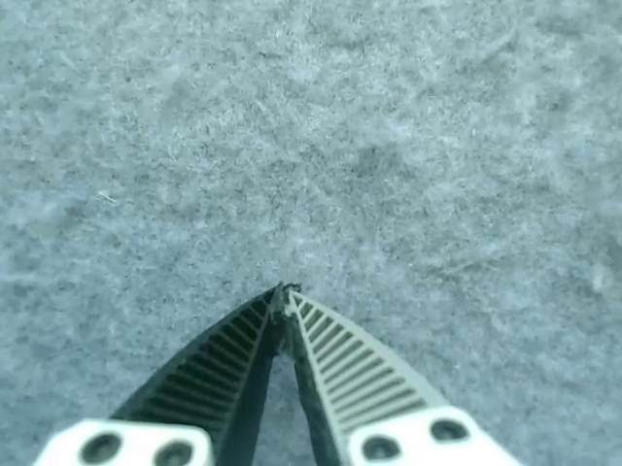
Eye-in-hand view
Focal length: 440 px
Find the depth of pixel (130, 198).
approx. 14.0 cm
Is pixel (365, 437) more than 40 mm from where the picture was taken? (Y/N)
Y
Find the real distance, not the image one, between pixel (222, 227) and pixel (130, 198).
approx. 3.1 cm
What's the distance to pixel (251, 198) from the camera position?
approx. 14.1 cm
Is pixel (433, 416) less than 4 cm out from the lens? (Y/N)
N
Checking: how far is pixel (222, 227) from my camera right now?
approx. 14.0 cm
